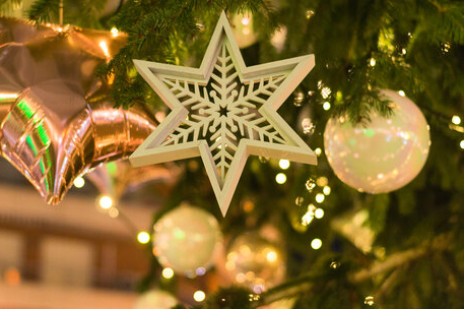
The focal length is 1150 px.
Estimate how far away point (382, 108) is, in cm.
212.4
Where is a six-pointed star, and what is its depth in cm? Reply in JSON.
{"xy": [223, 112], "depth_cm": 194.3}
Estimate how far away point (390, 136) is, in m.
2.178
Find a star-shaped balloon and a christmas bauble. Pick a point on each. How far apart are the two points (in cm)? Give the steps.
Star-shaped balloon: at (45, 104), depth ≈ 205.6 cm
Christmas bauble: at (379, 147), depth ≈ 218.9 cm
Offset in the image plane ≈ 62.5 cm
Depth offset = 218.9 - 205.6 = 13.3 cm
Distance = √(offset in the image plane² + depth offset²) = √(62.5² + 13.3²) = 63.9 cm
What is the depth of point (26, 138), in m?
2.054
